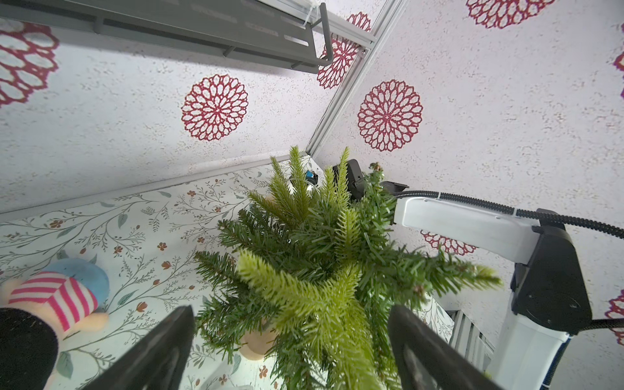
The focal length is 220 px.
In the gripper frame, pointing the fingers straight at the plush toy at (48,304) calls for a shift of 0.312 m left and 0.152 m down.
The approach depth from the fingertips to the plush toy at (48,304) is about 0.123 m.
